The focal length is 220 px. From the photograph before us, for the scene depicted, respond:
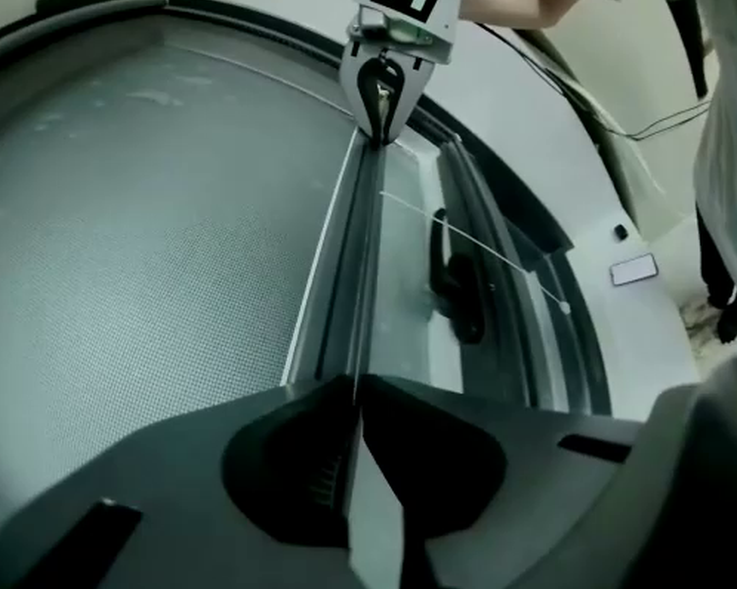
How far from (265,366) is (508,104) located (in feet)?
2.217

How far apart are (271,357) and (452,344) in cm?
20.3

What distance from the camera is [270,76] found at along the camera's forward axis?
0.921 feet

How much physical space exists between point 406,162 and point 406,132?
3.16 inches

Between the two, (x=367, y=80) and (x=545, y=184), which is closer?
(x=367, y=80)

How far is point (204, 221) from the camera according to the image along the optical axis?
15.3 cm

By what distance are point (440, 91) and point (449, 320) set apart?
50.7cm

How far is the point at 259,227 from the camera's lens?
17.9 centimetres

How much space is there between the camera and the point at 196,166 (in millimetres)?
161

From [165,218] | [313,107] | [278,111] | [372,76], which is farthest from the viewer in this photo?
[313,107]

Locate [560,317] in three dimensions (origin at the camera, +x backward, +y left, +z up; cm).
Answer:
(-69.9, -71.0, -9.9)

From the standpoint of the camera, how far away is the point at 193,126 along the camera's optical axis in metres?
0.169

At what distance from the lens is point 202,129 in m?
0.175

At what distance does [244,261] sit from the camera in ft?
0.532

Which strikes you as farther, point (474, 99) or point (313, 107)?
point (474, 99)

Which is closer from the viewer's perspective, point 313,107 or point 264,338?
point 264,338

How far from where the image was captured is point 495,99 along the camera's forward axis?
1.218 feet

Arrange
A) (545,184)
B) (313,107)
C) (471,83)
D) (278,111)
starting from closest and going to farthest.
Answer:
(278,111), (313,107), (471,83), (545,184)

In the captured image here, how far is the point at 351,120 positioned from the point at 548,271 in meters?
0.903

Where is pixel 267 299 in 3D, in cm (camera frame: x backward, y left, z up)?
(-16.2, 7.8, -0.5)

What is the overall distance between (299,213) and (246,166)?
0.264 ft

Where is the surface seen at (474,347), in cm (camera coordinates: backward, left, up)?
(-24.4, -12.1, -6.1)

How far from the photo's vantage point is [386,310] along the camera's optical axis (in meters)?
0.229
